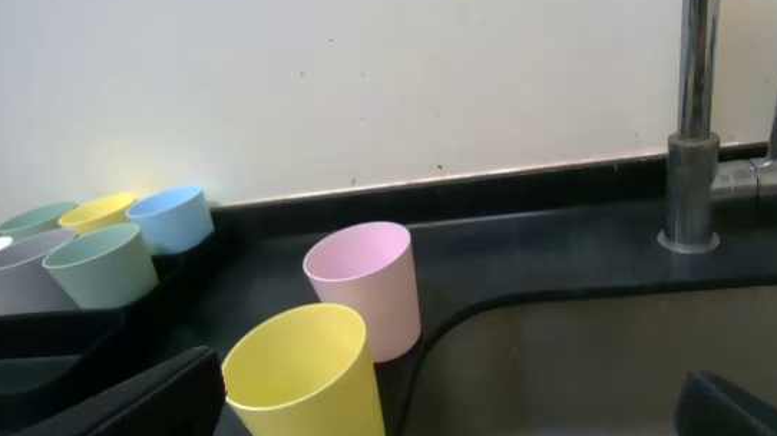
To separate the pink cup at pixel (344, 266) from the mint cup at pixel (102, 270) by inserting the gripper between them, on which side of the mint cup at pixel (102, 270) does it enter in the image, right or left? Right
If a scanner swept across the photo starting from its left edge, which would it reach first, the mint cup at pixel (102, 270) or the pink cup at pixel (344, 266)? The mint cup
